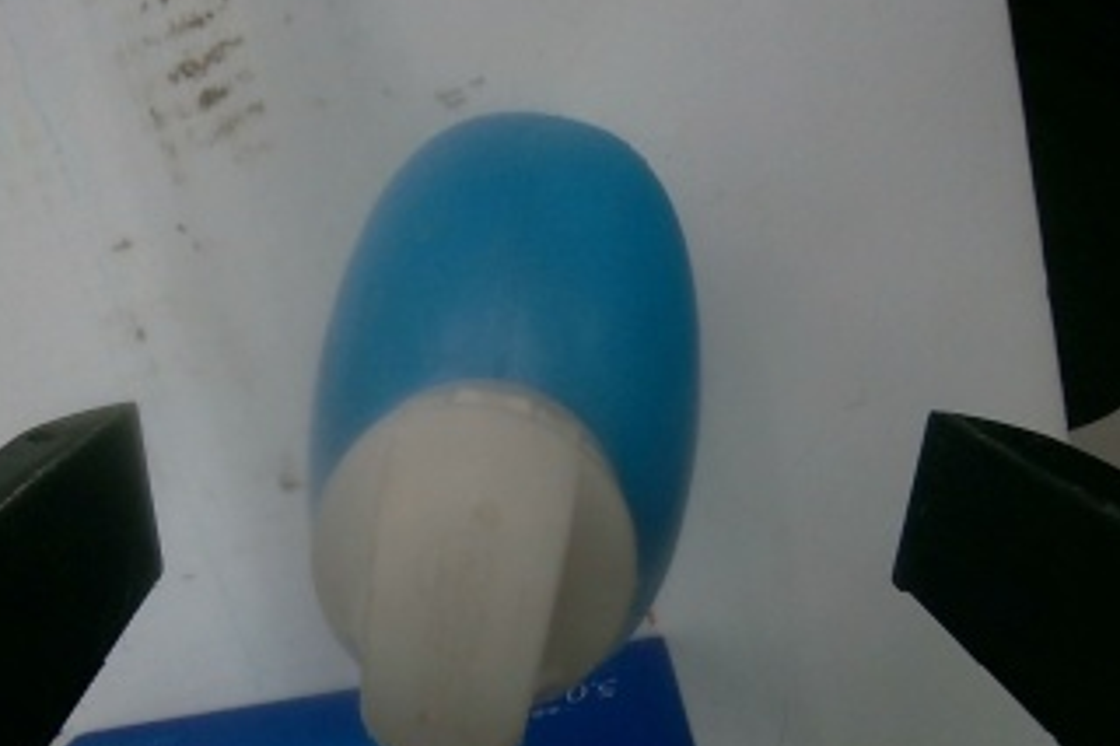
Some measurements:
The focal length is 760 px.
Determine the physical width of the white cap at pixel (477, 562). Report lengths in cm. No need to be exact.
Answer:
3
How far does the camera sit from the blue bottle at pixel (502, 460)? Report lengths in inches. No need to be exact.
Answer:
3
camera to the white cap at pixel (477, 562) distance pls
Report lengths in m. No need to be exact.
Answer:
0.07
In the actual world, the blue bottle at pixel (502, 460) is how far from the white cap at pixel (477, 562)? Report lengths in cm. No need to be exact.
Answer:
1
